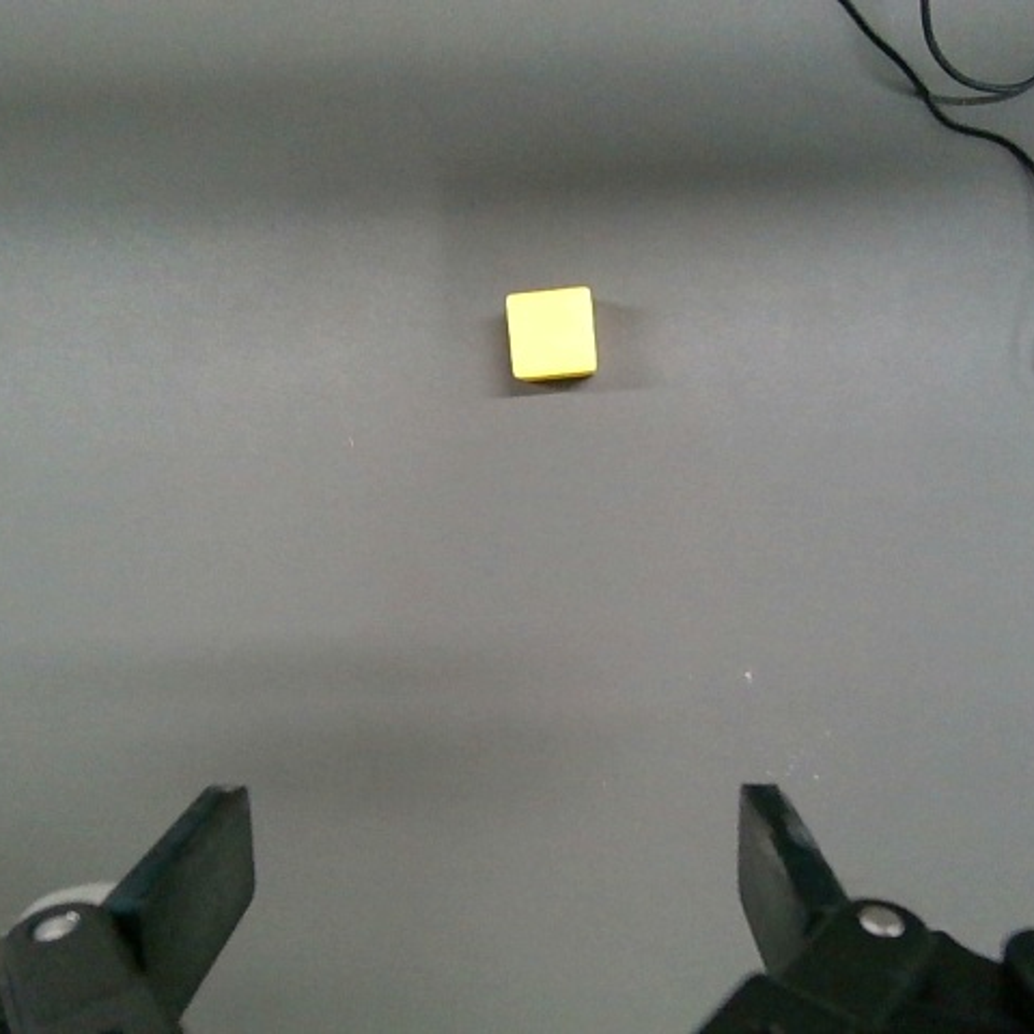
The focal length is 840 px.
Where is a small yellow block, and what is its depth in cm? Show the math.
Position in the image: (550, 322)
Opposite edges: (547, 291), (556, 377)
Span in pixels = sqrt((556 - 547)^2 + (377 - 291)^2) = 86 px
Real span ≈ 5.0 cm
Distance from the camera = focal length * real span / span in pixels = 840 * 5.0 / 86 = 48.8 cm
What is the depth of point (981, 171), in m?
0.513
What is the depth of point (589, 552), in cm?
55.6
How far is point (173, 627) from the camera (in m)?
0.581
